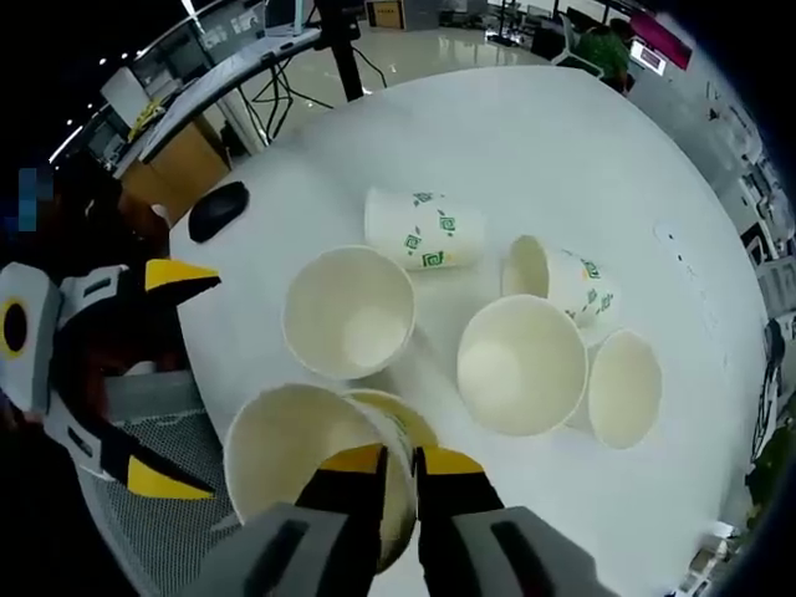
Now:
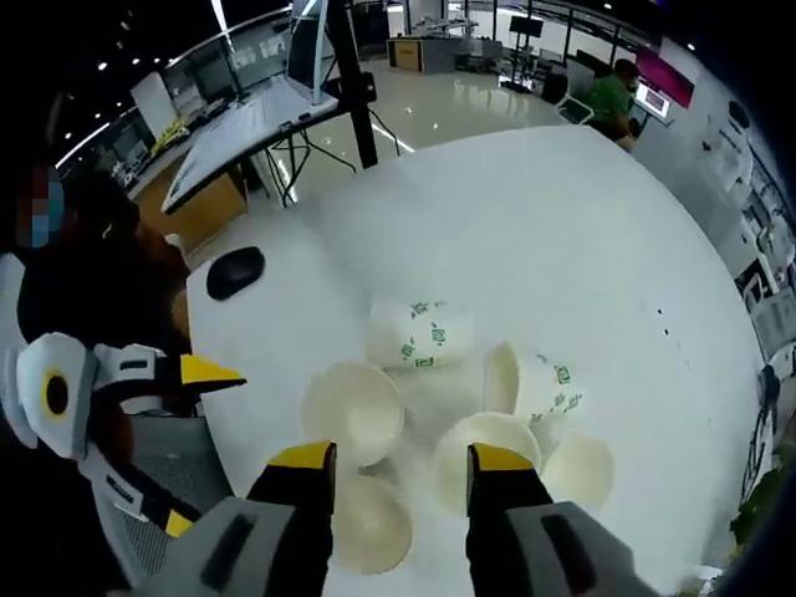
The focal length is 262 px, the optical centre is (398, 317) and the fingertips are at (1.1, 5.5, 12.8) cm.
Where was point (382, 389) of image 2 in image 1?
[386, 280]
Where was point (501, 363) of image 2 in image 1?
[520, 263]
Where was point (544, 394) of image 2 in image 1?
[575, 289]
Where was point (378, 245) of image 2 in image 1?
[370, 160]
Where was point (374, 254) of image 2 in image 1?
[367, 168]
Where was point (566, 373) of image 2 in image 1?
[594, 268]
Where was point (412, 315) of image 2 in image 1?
[415, 203]
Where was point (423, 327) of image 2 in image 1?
[429, 215]
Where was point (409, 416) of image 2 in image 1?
[418, 319]
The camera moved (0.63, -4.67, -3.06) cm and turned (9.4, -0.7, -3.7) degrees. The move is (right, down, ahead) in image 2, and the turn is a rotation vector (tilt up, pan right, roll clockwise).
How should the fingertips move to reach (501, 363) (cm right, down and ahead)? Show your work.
In image 1: (520, 263)
Lens distortion: too large to triangulate
Estimated depth ≈ 21.5 cm
Right of the camera ≈ 9.1 cm
Down from the camera ≈ 4.1 cm
Offset = (right, down, depth) - fingertips = (9.1, 4.1, 21.5) - (1.1, 5.5, 12.8) = (8.0, -1.4, 8.7) cm
Between the fingers? no
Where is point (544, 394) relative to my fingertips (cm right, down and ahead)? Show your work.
In image 1: (575, 289)
Lens distortion: too large to triangulate
Estimated depth ≈ 16.9 cm
Right of the camera ≈ 10.9 cm
Down from the camera ≈ 5.8 cm
Offset = (right, down, depth) - fingertips = (10.9, 5.8, 16.9) - (1.1, 5.5, 12.8) = (9.8, 0.3, 4.1) cm
Between the fingers? no
